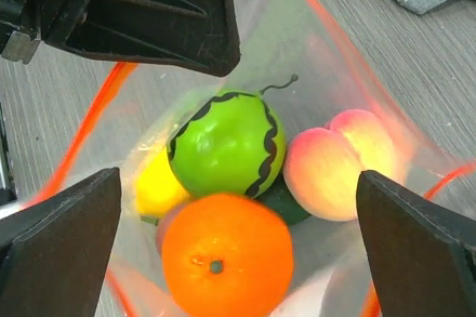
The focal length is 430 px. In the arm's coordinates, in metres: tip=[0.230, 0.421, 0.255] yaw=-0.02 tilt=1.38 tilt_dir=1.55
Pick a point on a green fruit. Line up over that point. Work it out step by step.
Green fruit: pixel (230, 146)
Going straight down, the gripper lands at: (239, 241)
Gap right in the image ≈ -0.005 m
Gap up in the image ≈ 0.062 m
Image right, in the arm's axes = (cos(yaw), sin(yaw)) = (cos(-0.02), sin(-0.02)) = (1.000, -0.020)
Image up, in the arm's axes = (-sin(yaw), cos(yaw)) = (0.020, 1.000)
Move = gap right × image right + gap up × image up = -0.005 × (1.000, -0.020) + 0.062 × (0.020, 1.000) = (-0.004, 0.062) m
Goal = tip + move = (0.230, 0.421) + (-0.004, 0.062) = (0.226, 0.483) m
Length of the move = √((-0.004)² + 0.062²) = 0.062 m
Lined up already (within 0.02 m)? 0.062 ≥ 0.02, so no
